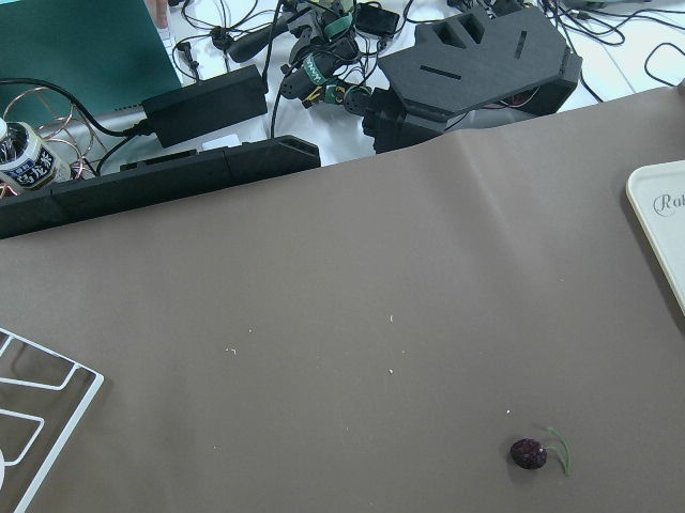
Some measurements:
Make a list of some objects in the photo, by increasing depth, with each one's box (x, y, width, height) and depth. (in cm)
- white wire rack: [0, 328, 104, 185]; 48.6 cm
- white tray: [626, 160, 59, 153]; 58.1 cm
- green cutting mat: [0, 0, 180, 124]; 61.7 cm
- black power adapter: [141, 65, 127, 82]; 69.6 cm
- copper wire: [0, 87, 106, 112]; 69.7 cm
- black power adapter: [355, 3, 44, 34]; 81.8 cm

